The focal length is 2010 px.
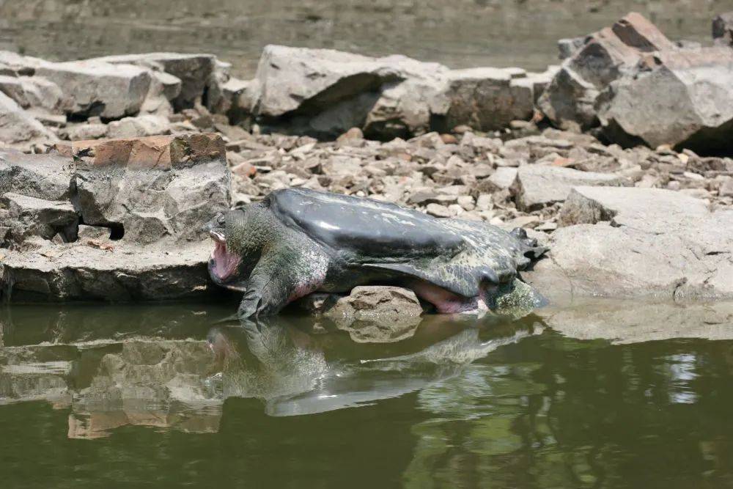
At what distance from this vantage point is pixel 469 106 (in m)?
20.6

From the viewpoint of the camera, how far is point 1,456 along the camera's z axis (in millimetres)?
6574

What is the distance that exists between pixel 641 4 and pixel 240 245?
3155cm

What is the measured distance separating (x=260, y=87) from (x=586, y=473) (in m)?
14.0

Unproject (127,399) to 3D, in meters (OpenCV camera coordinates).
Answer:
(-0.95, 0.61, 7.95)

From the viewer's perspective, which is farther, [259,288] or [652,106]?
[652,106]

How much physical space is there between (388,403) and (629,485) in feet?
5.69

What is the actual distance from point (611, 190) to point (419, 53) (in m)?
18.0

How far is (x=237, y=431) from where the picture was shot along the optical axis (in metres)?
7.11

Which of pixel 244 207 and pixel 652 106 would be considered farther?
pixel 652 106

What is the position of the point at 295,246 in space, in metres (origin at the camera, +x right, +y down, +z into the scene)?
(-0.38, 0.01, 10.74)

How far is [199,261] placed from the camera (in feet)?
36.8

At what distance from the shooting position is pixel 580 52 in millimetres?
22031

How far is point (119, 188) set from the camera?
39.4 ft

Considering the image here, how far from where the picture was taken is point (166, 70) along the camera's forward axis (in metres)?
20.8

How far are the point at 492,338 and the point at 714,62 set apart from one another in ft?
31.3

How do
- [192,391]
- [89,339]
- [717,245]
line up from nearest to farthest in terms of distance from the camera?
[192,391] < [89,339] < [717,245]

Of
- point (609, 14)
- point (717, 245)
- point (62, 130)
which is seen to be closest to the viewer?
point (717, 245)

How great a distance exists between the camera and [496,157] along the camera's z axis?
59.4 ft

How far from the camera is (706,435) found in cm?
714

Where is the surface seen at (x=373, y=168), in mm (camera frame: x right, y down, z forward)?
(58, -635, 16703)

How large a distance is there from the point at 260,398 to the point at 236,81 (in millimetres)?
13524

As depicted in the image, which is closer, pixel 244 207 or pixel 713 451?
pixel 713 451
